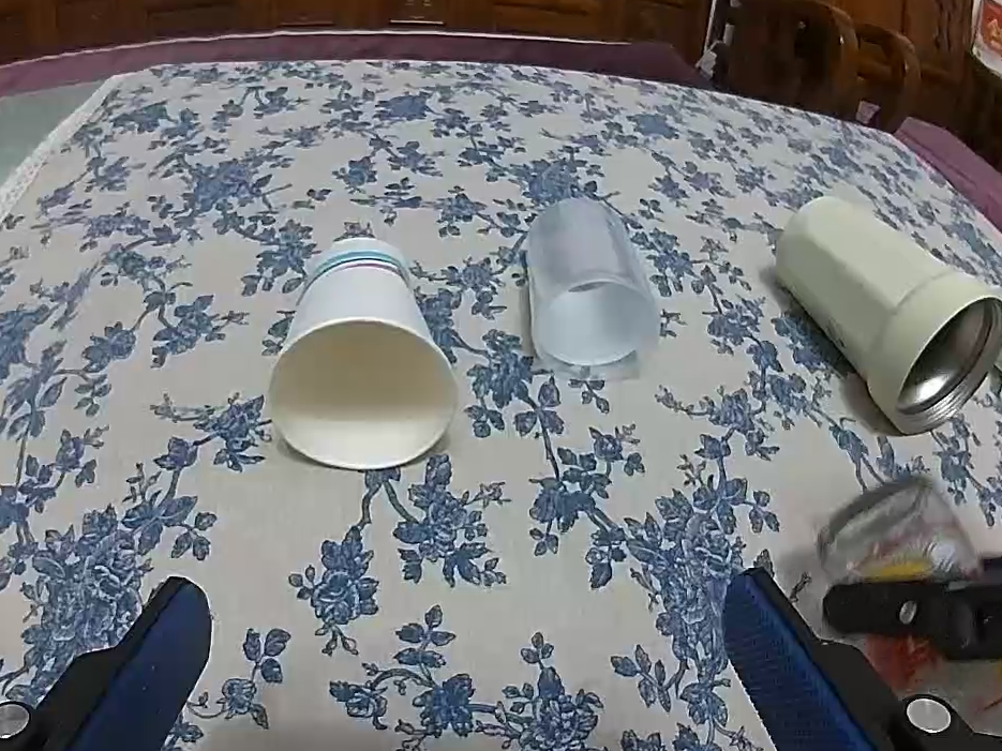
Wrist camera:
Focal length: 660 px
To get to the white paper cup near (363, 365) in this view, which way must the cream steel-lined tumbler near (888, 312) slide, left or right? Left
Given that the white paper cup near (363, 365) won't move, must the frosted plastic cup near (591, 306) go left or right to reach it? Left
Does the frosted plastic cup near (591, 306) measure wider than 0.02 metres? Yep
